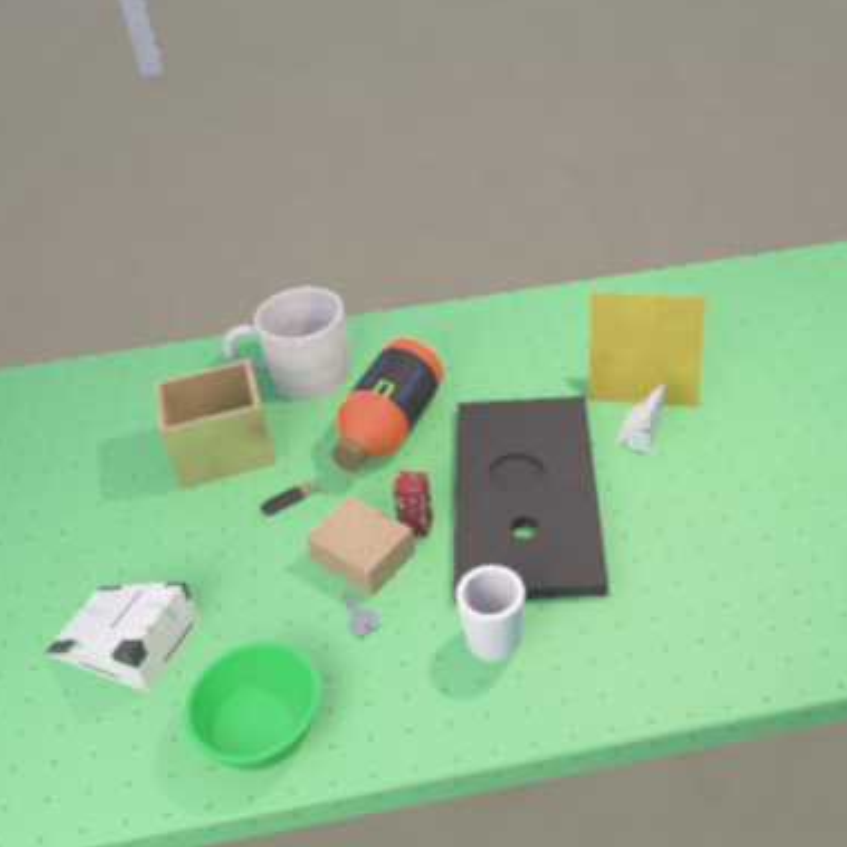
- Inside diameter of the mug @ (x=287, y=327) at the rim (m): 0.078
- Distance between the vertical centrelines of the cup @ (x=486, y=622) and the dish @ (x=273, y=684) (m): 0.178
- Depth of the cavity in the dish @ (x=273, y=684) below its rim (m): 0.028
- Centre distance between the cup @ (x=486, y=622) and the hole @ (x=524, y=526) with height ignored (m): 0.100
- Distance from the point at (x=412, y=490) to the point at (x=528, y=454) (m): 0.128
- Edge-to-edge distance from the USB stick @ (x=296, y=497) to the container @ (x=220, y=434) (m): 0.039
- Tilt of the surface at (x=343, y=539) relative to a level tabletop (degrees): 1
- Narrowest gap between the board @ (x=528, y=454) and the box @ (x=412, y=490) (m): 0.019
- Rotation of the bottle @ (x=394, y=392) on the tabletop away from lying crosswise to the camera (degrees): 65
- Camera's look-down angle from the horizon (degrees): 42
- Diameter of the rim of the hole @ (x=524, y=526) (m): 0.023
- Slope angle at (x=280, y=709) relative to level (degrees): 0
